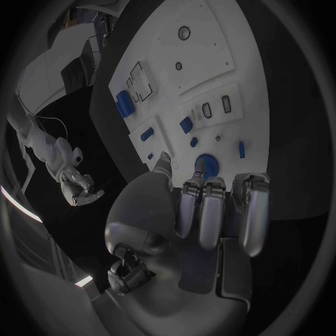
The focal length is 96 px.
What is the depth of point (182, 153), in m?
0.26
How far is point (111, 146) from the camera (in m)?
0.50
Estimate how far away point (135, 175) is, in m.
0.52
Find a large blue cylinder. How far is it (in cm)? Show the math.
Pixel: (123, 104)
Opposite edges: (119, 92), (129, 115)
Apparent size = √((129 - 119)² + (115 - 92)²) = 25 px
Actual size ≈ 6.1 cm
Distance from the camera = focal length × actual size / apparent size = 96 × 6.1 / 25 = 23.4 cm
